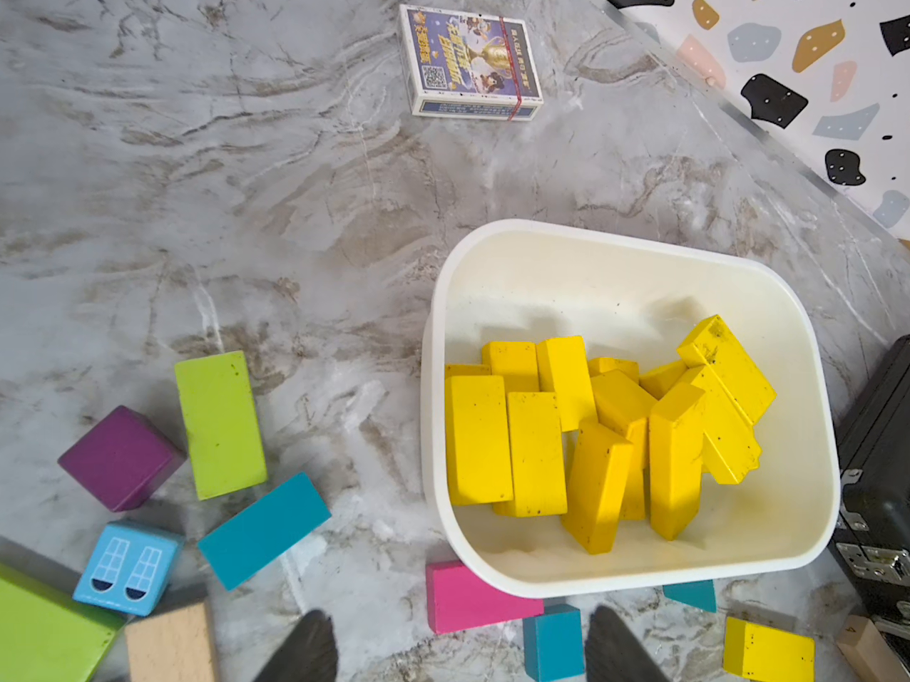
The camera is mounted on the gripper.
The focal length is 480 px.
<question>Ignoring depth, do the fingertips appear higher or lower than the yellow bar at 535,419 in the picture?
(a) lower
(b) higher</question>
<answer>a</answer>
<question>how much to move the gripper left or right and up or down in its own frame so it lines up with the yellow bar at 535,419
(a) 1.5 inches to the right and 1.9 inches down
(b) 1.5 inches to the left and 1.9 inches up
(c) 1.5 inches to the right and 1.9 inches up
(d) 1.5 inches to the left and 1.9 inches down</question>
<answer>a</answer>
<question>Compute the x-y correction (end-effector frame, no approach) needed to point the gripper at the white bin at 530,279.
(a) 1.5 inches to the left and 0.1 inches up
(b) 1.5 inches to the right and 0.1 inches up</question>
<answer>b</answer>
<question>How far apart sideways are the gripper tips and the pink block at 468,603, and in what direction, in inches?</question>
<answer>0.1 inches to the right.</answer>
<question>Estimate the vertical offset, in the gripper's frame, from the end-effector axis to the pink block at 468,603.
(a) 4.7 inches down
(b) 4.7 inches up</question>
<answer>a</answer>
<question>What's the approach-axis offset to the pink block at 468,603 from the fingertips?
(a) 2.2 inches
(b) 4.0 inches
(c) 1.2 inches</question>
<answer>b</answer>
